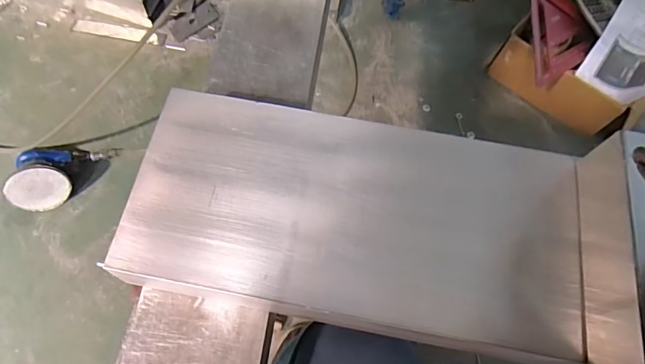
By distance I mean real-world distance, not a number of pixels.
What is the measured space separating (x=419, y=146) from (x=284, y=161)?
105mm

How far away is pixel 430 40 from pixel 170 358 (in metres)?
1.03

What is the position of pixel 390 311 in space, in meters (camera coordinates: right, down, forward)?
(0.046, 0.087, 0.314)

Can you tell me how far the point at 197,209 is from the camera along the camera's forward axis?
0.32m

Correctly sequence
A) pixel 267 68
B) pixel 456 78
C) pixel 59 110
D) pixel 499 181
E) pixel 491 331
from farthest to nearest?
1. pixel 456 78
2. pixel 59 110
3. pixel 267 68
4. pixel 499 181
5. pixel 491 331

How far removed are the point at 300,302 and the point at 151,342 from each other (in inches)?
4.67

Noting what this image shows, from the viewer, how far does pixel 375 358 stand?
37.0 cm

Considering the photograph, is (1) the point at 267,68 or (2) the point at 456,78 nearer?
(1) the point at 267,68

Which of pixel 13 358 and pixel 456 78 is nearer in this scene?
pixel 13 358

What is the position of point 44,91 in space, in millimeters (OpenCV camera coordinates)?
(-647, -212, 1032)

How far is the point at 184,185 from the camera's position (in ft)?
1.08

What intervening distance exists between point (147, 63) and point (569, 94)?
96.1 cm

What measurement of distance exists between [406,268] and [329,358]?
0.11 metres

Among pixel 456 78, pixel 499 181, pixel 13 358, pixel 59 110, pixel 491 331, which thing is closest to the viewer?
pixel 491 331

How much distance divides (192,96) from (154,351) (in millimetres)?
193

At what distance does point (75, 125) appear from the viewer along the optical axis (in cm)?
98.7

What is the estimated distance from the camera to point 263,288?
30.6 centimetres

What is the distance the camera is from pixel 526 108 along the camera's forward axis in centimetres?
107.5

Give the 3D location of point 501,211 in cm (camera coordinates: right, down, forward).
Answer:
(13.0, 2.1, 34.1)

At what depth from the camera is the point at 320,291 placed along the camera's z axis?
310 millimetres

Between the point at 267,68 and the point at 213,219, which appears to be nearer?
the point at 213,219

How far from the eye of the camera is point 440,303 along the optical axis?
0.32 m

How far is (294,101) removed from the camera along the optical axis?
42.7 centimetres
